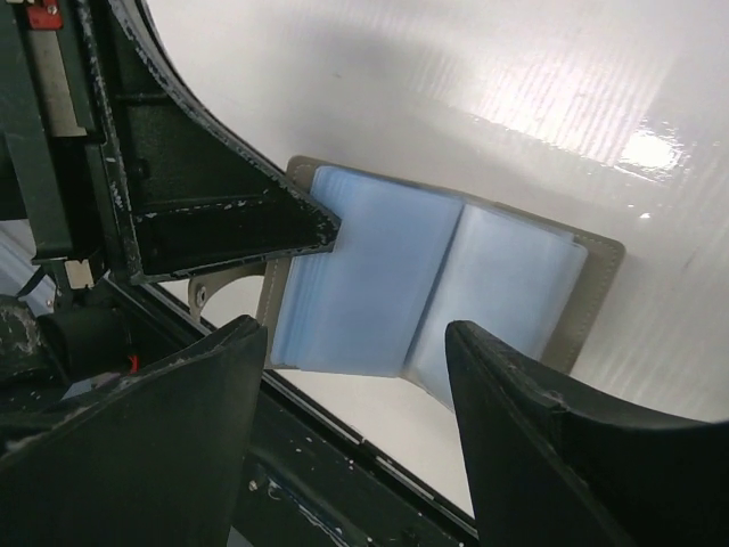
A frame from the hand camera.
(1) Please tell me the depth of point x=367, y=271 as seen from the camera. A rough figure will do.
Solution: about 19 centimeters
(2) How far is it from point x=538, y=278 over to point x=367, y=271? A rough figure will do.
Solution: about 7 centimeters
(3) I'm trying to tell which is farther from the camera, point x=435, y=23 or point x=649, y=27.
Solution: point x=435, y=23
(4) Give me the depth of point x=459, y=121. A rough figure will do.
Solution: about 24 centimeters
(5) Could you check which is nearer to the camera, point x=616, y=161 or point x=538, y=278?
Solution: point x=538, y=278
